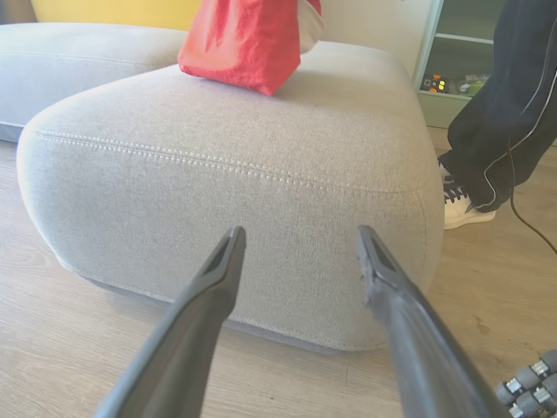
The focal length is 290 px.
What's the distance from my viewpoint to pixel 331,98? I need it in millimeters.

Maybe 390 mm.

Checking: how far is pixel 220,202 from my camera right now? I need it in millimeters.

The camera is 303 mm from pixel 220,202.

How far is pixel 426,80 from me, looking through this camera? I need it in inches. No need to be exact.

Estimated at 57 in.

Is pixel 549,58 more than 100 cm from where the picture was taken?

nope

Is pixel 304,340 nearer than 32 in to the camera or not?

yep

